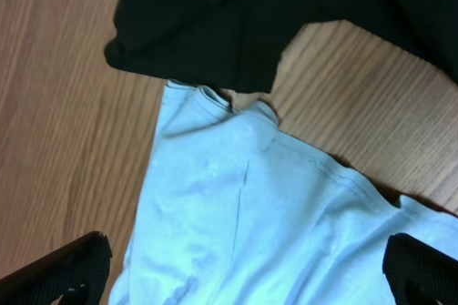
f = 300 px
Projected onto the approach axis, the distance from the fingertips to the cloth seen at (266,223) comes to 0.150m.
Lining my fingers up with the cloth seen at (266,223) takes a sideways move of 0.017m right.
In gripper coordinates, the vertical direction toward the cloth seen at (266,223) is down.
